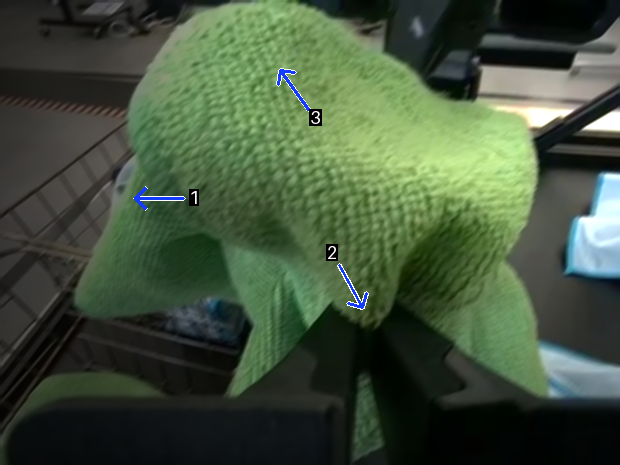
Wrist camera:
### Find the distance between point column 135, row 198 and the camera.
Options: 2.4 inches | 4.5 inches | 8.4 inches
4.5 inches

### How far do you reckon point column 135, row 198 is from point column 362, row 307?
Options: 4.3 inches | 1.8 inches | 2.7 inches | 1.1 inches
2.7 inches

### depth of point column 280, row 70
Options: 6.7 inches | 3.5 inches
3.5 inches

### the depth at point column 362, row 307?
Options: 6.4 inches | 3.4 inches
3.4 inches

